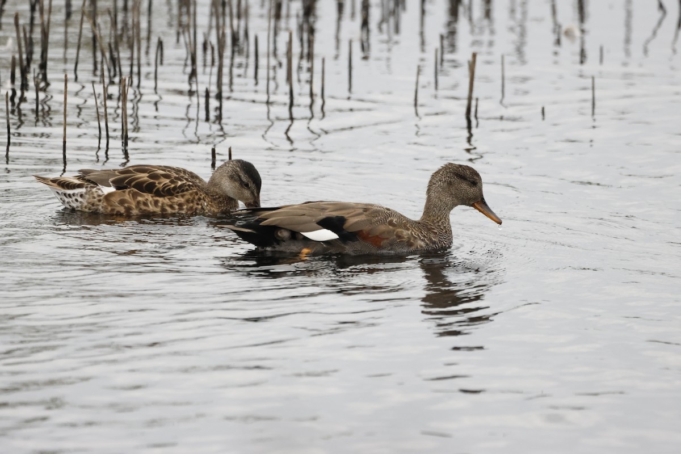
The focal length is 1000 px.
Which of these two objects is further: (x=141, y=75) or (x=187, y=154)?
(x=141, y=75)

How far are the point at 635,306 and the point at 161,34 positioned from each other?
17098 mm

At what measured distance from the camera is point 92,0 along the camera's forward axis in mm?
20516

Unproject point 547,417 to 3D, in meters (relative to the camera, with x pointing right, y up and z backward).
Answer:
(1.23, -1.13, -5.96)

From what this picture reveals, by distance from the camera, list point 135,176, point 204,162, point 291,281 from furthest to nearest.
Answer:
1. point 204,162
2. point 135,176
3. point 291,281

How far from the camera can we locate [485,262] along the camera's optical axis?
31.4 ft

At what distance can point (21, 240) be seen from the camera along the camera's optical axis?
948 centimetres

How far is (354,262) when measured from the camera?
9.42 metres

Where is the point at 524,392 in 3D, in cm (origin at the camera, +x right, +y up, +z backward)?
(116, -104, -630)

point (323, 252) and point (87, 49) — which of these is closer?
point (323, 252)

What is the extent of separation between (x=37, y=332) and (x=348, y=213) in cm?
356

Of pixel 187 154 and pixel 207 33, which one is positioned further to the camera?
pixel 207 33

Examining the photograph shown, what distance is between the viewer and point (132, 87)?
58.1 feet

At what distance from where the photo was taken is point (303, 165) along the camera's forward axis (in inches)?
527

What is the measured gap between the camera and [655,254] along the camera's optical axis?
9727 mm

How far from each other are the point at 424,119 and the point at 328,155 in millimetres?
2925

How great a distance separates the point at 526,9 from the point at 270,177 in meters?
17.6

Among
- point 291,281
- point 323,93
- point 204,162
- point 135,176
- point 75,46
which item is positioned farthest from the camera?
point 75,46

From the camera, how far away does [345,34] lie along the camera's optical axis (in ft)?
79.3

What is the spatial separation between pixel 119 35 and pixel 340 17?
6.68 meters

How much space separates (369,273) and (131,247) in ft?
7.64

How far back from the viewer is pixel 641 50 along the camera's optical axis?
72.5ft

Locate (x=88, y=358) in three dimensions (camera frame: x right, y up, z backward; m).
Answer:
(-1.64, -0.86, -6.51)
